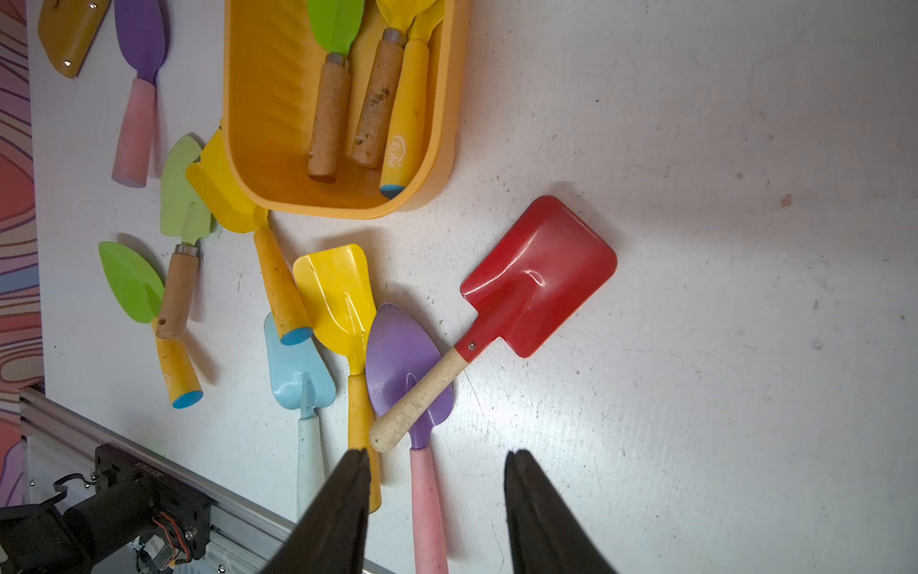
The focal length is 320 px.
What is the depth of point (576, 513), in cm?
23.3
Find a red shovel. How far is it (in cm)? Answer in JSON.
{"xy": [550, 261], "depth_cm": 21.3}
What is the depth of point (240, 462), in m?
0.342
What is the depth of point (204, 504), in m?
0.358
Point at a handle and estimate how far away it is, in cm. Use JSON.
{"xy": [135, 138], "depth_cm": 32.1}
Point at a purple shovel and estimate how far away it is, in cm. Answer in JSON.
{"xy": [403, 353], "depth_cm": 25.6}
